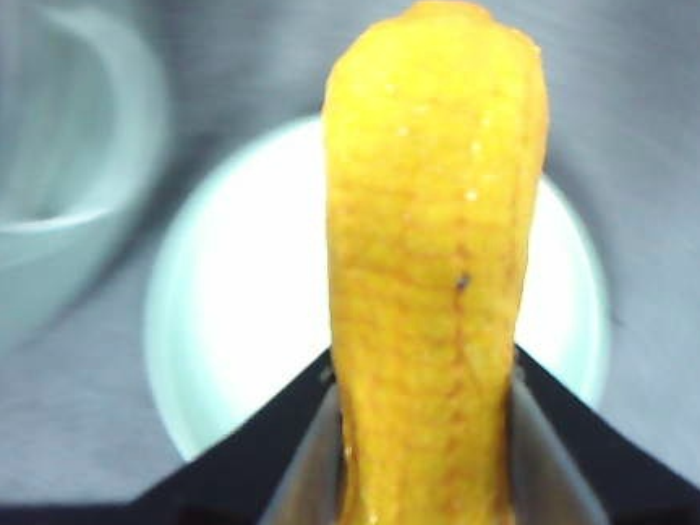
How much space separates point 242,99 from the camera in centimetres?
34.8

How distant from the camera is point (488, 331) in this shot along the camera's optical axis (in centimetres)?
10.2

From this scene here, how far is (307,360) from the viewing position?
352 mm

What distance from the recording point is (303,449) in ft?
0.323

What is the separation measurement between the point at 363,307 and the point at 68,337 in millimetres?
297

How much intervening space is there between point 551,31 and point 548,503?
28.0cm

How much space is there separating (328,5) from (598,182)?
0.501 ft

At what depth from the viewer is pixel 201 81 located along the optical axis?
34.9cm

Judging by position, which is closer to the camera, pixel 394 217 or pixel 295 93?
pixel 394 217

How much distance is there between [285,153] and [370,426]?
0.762 feet

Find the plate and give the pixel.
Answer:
(227,308)

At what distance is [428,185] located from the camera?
0.316 ft

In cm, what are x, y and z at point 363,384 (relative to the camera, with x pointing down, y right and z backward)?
(1.8, 0.2, -10.8)

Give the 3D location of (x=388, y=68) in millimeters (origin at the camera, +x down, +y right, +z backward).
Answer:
(-26, 5, -98)

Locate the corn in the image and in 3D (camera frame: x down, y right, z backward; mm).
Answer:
(435, 308), at (6, 12, -100)

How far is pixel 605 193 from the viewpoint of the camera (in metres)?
0.335

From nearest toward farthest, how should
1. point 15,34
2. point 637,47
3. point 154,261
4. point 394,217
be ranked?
point 394,217, point 15,34, point 637,47, point 154,261

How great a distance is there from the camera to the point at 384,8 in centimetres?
33.9

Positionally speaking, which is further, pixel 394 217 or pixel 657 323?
pixel 657 323
